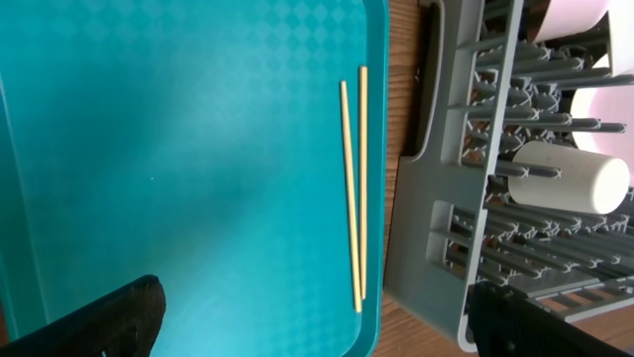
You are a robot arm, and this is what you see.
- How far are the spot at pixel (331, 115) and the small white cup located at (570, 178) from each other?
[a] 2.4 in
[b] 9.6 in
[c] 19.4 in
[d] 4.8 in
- b
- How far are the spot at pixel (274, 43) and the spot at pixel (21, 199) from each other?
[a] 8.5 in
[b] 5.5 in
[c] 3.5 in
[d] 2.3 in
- a
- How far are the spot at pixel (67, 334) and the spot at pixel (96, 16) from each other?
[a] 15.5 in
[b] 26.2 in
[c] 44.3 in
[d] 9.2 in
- d
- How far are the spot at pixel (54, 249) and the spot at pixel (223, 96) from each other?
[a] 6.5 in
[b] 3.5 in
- a
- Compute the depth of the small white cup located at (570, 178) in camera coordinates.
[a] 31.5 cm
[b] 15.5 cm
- a
